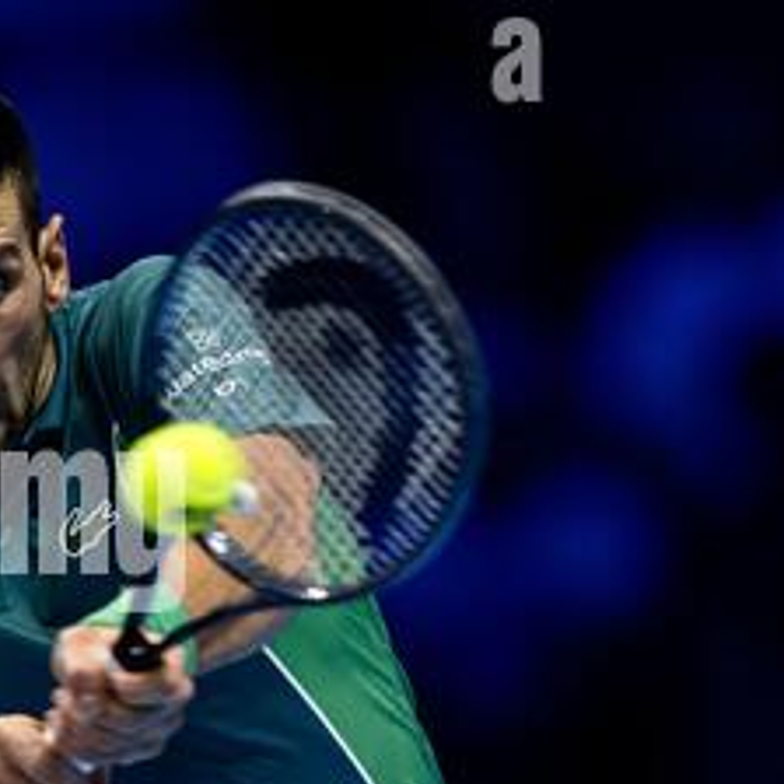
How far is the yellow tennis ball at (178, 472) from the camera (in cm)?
612.5
